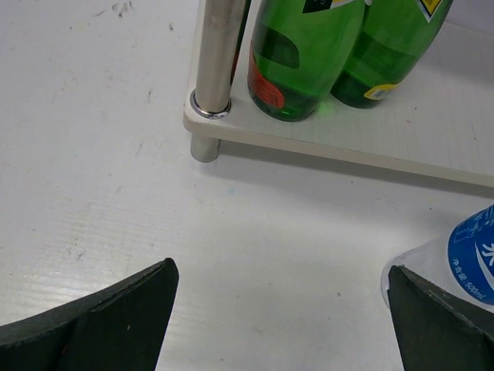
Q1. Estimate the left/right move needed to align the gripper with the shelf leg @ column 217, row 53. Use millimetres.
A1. Left: 45 millimetres.

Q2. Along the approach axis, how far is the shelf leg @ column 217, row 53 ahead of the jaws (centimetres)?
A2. 14.6 centimetres.

